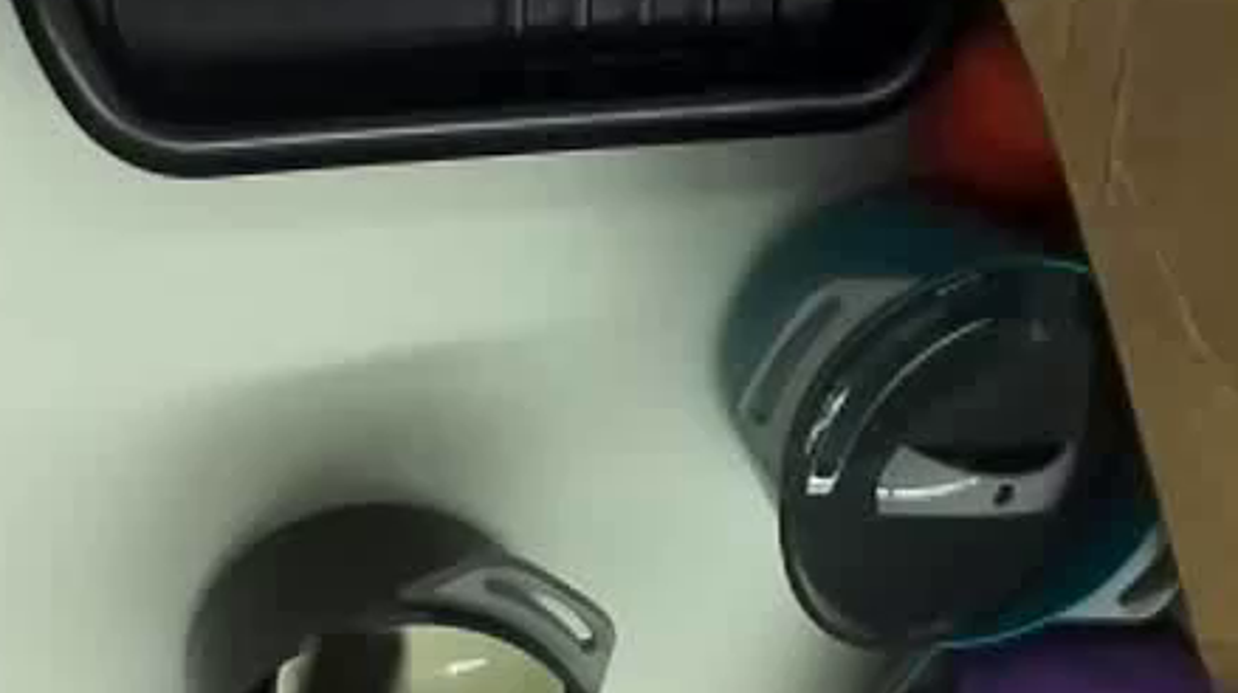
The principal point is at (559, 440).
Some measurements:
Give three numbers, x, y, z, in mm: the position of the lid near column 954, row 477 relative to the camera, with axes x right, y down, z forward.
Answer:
[99, 9, 510]
